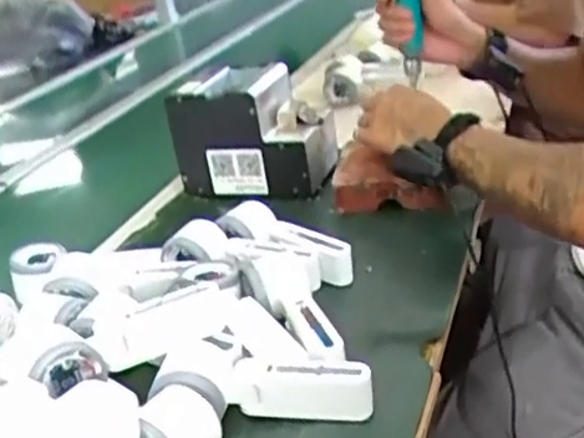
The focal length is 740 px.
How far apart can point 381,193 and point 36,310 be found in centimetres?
40.7

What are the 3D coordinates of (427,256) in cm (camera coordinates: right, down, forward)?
(15.2, 4.3, 82.7)

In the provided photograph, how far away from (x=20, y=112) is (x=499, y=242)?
6.334 feet

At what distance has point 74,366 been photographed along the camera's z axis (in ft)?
1.828

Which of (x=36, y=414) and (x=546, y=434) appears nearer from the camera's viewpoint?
(x=36, y=414)

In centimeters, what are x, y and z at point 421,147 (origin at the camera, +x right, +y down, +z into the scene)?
(13.6, -7.5, 77.3)

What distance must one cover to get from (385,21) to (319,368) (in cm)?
62.2

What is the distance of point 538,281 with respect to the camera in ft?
3.222

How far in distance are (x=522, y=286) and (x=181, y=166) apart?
492 mm

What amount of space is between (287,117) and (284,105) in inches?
0.67

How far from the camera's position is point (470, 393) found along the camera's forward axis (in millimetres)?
849

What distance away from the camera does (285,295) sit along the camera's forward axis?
67.0 cm

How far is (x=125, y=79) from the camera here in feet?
7.621

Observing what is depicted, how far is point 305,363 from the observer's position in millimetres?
572

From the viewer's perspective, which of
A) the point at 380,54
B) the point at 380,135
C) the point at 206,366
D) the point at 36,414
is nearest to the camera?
the point at 36,414

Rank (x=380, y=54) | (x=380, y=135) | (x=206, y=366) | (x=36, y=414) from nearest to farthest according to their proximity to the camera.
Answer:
(x=36, y=414), (x=206, y=366), (x=380, y=135), (x=380, y=54)

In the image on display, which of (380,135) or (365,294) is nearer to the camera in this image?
(365,294)

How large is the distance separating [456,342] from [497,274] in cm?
16.4

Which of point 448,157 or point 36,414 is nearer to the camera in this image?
point 36,414

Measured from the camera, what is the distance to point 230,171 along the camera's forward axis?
3.229 feet

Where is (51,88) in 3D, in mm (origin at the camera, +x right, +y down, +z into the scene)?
(-771, -418, 2396)

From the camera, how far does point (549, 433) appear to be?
0.793m

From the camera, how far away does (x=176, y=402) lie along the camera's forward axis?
549 mm
